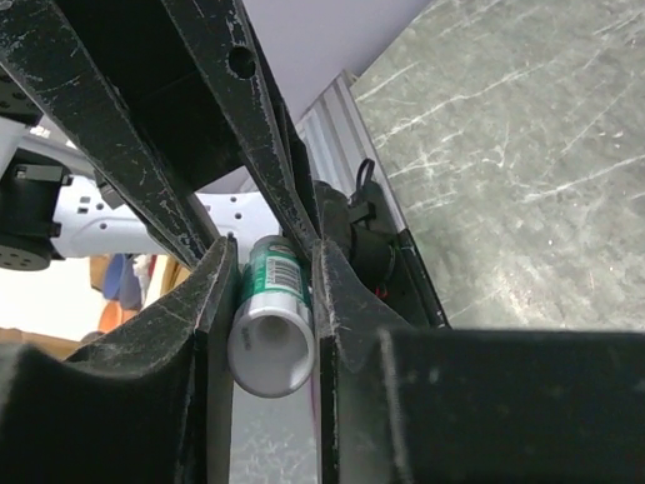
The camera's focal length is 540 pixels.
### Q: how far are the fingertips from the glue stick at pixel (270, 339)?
About 3.3 centimeters

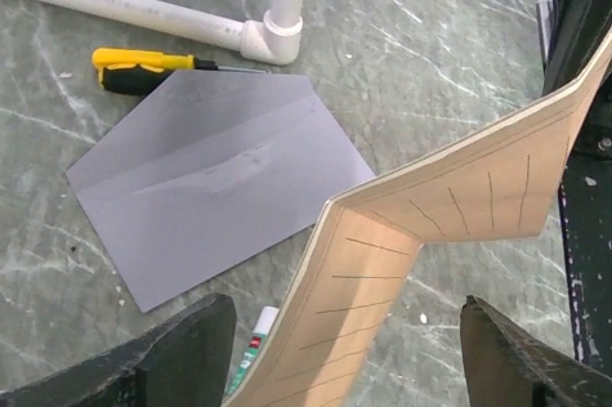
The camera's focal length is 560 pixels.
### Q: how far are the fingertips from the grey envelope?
About 32.8 centimeters

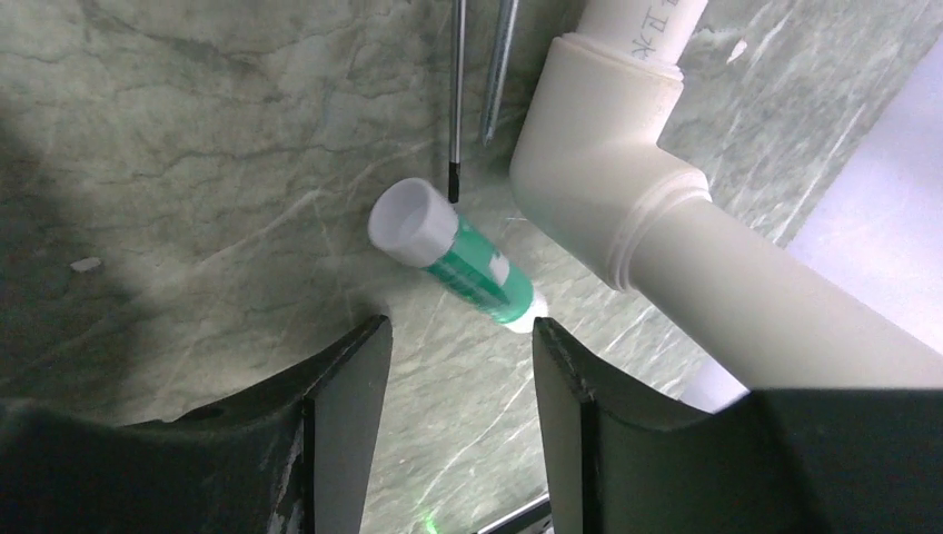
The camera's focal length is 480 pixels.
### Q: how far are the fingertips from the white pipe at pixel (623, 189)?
About 6.7 centimeters

